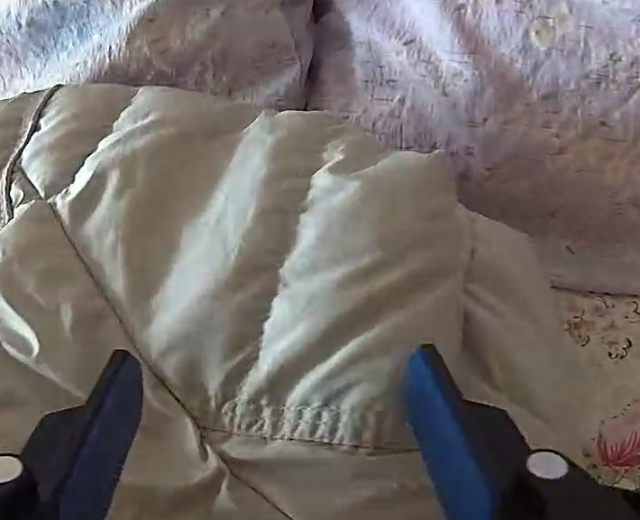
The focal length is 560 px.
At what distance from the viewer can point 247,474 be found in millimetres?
124

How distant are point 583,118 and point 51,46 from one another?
0.306m

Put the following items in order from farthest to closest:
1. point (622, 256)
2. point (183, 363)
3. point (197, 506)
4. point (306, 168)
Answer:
point (622, 256)
point (306, 168)
point (183, 363)
point (197, 506)

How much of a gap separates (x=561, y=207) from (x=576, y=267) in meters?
0.033

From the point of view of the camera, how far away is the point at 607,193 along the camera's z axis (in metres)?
0.255

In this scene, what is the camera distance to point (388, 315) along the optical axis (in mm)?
134

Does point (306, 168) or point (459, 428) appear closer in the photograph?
point (459, 428)

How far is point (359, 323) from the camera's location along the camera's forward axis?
132mm

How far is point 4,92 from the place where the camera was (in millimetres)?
318

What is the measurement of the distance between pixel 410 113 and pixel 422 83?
17 mm

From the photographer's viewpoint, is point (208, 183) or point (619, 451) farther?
point (619, 451)

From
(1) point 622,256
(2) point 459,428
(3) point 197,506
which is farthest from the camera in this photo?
(1) point 622,256

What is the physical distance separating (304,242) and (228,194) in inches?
1.26

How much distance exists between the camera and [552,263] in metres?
0.278

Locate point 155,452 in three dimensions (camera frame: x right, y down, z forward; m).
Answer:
(-0.039, 0.048, 0.125)

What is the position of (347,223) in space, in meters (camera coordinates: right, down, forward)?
(0.007, -0.010, 0.147)

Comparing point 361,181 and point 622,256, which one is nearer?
point 361,181

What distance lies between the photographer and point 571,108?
243 millimetres

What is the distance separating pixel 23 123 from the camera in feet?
0.656

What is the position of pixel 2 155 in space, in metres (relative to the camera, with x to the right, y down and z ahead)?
(-0.126, -0.040, 0.192)

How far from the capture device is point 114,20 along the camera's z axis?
273 mm

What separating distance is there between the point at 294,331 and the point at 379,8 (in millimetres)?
198

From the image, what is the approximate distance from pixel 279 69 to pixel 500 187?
132mm
